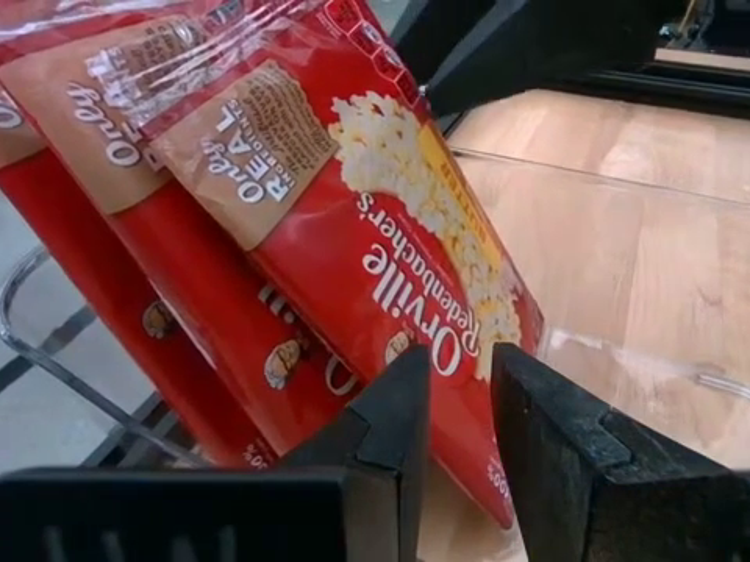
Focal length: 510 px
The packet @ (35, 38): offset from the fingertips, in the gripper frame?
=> Left 86 millimetres / up 68 millimetres / forward 13 millimetres
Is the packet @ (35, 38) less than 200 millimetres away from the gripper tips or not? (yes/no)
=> Yes
